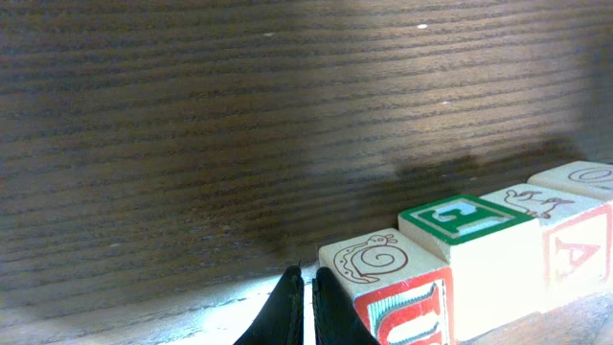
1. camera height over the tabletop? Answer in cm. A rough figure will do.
It's 9cm up.
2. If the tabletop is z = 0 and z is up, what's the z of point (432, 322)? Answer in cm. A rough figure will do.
Its height is 3cm.
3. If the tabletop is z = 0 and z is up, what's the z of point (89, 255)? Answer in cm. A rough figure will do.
It's 0cm up.
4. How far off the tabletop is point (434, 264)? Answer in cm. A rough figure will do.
Its height is 3cm.
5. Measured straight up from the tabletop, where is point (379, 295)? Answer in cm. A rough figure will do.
Its height is 3cm.
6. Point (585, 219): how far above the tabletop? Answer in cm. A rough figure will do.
Its height is 3cm.
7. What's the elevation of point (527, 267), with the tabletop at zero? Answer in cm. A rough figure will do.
Its height is 3cm.
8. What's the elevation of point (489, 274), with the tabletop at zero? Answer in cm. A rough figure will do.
It's 3cm up.
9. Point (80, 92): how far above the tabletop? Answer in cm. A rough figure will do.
It's 0cm up.
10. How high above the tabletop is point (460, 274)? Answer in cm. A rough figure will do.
Its height is 3cm.
